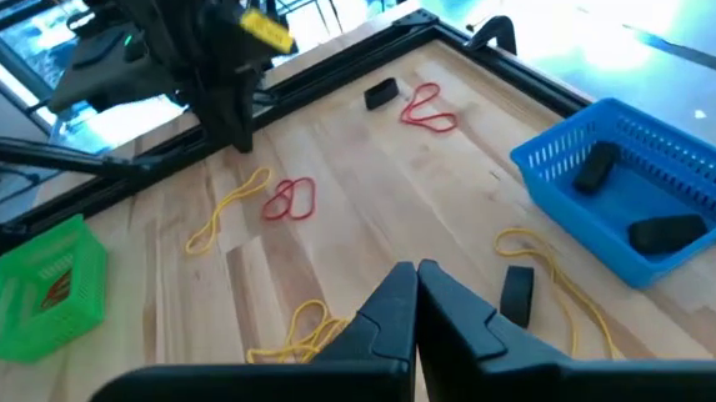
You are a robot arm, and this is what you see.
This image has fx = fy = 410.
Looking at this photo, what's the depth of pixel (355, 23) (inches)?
111.7 in
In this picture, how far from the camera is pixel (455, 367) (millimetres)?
66 mm
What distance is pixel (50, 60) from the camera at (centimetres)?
299.5 cm
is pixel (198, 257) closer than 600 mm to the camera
yes
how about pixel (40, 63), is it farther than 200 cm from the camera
yes
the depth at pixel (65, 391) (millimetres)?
413 mm
